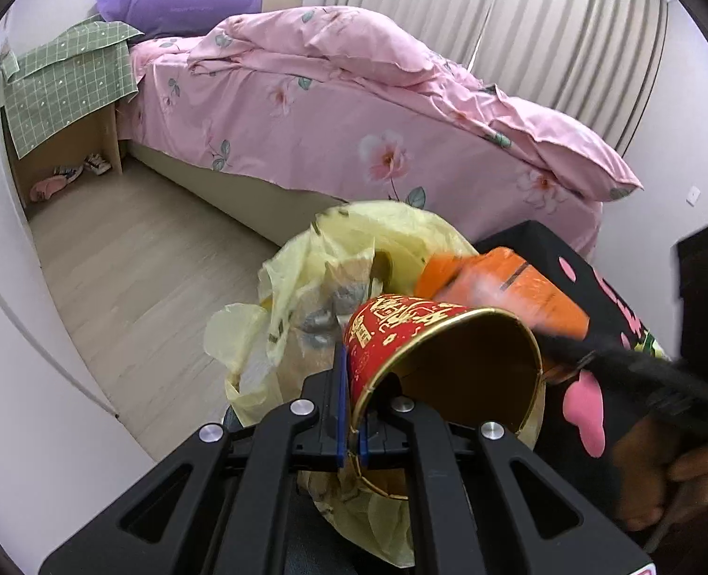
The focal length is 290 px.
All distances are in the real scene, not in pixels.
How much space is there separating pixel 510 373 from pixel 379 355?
0.213 feet

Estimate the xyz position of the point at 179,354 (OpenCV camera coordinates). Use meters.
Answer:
(-0.439, 0.173, 0.622)

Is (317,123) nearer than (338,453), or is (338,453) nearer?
(338,453)

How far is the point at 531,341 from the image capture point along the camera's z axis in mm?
92

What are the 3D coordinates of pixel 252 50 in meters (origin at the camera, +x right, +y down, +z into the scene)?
(-0.259, -0.612, 0.523)

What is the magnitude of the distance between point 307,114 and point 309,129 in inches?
1.41

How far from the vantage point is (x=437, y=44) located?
155.7 cm

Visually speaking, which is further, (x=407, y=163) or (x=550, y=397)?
(x=407, y=163)

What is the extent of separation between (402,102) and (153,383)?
2.729ft

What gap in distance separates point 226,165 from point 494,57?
204.1 centimetres

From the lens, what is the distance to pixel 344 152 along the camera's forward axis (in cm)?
58.2

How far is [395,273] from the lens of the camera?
0.726 feet

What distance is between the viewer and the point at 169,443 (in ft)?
1.578

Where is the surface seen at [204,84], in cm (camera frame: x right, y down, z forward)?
(-44.5, -60.5, 61.9)

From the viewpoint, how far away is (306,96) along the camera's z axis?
53.7 centimetres

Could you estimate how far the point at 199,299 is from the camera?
735mm

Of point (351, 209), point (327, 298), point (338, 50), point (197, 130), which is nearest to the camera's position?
point (327, 298)

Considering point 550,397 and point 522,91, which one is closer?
point 550,397

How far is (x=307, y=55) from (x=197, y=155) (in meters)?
0.527

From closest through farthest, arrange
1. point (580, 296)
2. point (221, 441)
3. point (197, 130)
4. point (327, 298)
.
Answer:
1. point (221, 441)
2. point (327, 298)
3. point (580, 296)
4. point (197, 130)

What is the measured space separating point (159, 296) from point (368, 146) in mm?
690

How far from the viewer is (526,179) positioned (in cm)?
43.7

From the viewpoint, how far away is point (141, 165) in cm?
105.1
